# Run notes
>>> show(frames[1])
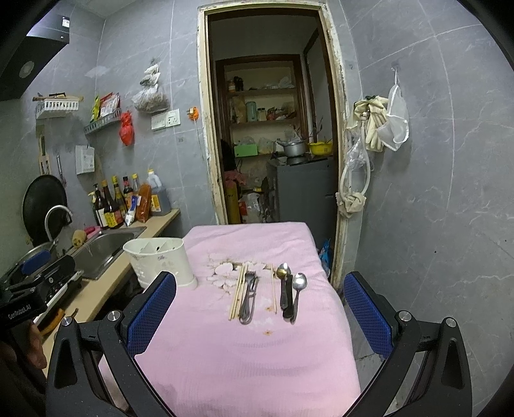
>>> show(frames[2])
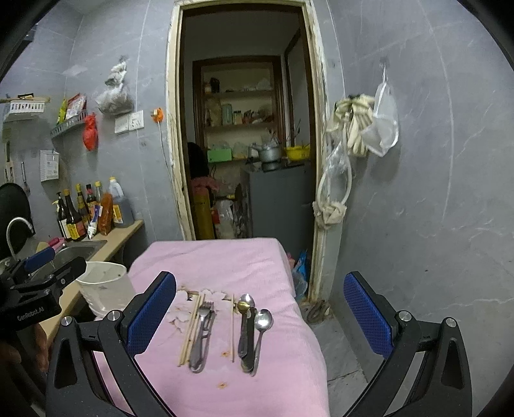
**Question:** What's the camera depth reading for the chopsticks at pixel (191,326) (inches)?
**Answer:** 13.0 inches

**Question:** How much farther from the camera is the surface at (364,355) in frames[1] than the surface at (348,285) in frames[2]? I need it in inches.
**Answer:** 25.9 inches

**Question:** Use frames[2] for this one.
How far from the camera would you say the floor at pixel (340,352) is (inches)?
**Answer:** 32.8 inches

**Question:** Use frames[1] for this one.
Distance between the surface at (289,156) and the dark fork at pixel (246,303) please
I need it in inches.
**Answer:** 56.2 inches

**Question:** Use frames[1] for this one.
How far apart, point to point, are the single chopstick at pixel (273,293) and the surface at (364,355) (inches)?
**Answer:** 34.0 inches

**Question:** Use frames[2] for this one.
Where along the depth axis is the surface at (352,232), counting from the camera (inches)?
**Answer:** 35.7 inches

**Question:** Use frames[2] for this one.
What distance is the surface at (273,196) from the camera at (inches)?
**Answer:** 51.8 inches

